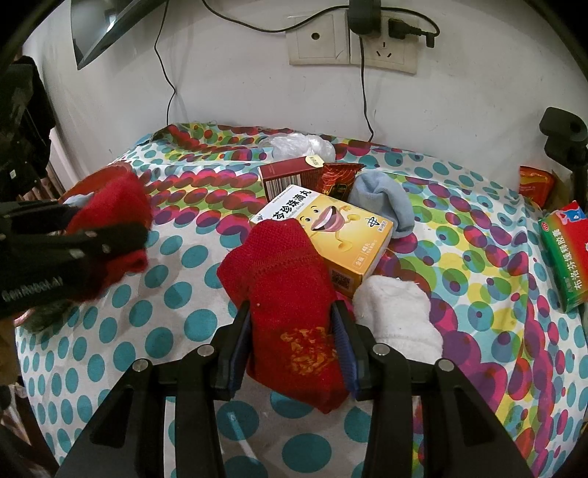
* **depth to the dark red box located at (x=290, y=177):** 0.194 metres
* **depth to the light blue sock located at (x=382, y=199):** 0.138 metres
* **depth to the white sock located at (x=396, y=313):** 0.088 metres
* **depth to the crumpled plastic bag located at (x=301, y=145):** 0.219 metres
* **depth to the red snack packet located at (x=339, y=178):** 0.149 metres
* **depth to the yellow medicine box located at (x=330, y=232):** 0.137 metres
